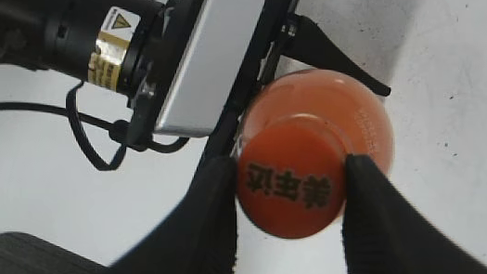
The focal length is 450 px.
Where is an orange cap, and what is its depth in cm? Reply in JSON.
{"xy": [291, 164], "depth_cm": 11.1}
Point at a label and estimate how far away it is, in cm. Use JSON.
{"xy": [121, 23], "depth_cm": 22.4}
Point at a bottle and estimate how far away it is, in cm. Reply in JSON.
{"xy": [312, 118], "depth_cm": 12.6}
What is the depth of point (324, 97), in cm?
15.3
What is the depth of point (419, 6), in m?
0.335
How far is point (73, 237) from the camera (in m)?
0.384
